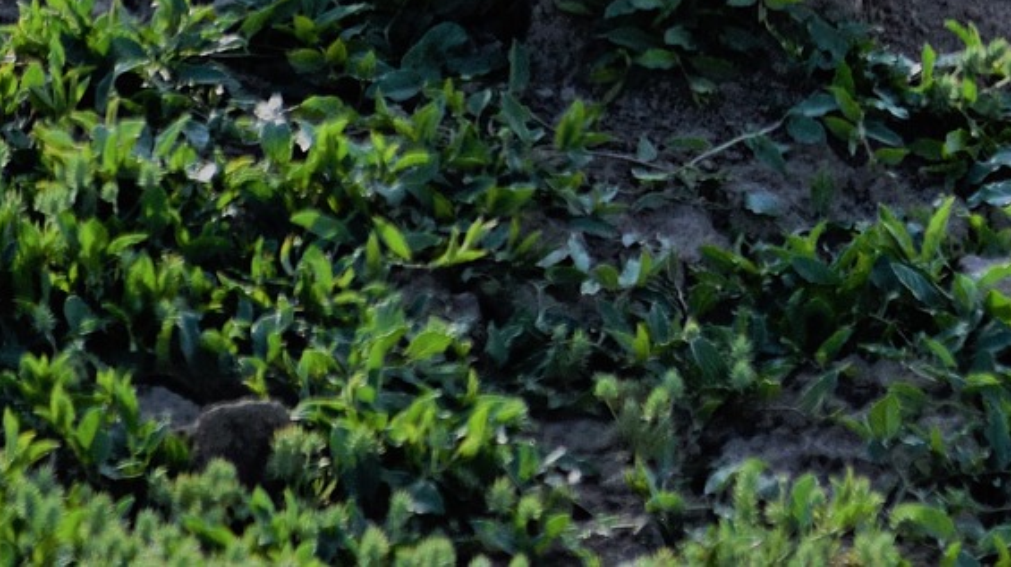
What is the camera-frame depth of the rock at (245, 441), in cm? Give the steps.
Opposite edges: (279, 402), (242, 483)
Real span parallel to the image plane ≈ 14.7 cm
Span in the image = √((279 − 242)² + (483 − 402)²) = 89 px
Focal length ≈ 5080 px
Distance = focal length × real span / span in the image = 5080 × 14.7 / 89 = 839.1 cm
